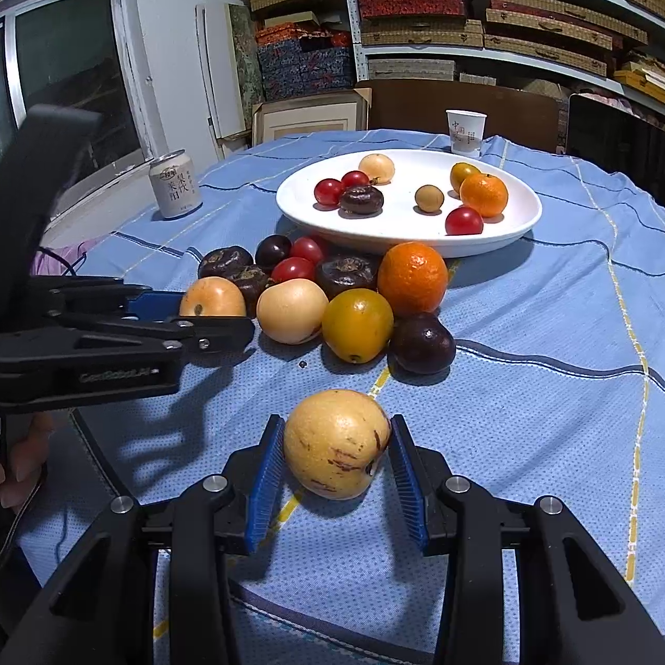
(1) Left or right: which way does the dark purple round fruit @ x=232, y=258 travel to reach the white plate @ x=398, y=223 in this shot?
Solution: right
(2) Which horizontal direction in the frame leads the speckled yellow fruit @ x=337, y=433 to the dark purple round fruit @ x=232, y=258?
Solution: left
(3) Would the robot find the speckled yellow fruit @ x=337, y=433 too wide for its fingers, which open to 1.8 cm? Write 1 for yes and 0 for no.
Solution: 1
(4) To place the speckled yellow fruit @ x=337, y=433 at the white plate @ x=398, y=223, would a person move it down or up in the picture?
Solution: up
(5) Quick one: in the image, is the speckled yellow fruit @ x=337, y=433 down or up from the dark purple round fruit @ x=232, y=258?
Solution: down
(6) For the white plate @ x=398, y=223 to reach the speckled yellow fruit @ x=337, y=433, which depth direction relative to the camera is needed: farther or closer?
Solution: closer
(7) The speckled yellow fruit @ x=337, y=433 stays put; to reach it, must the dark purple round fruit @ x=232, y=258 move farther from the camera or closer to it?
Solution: closer
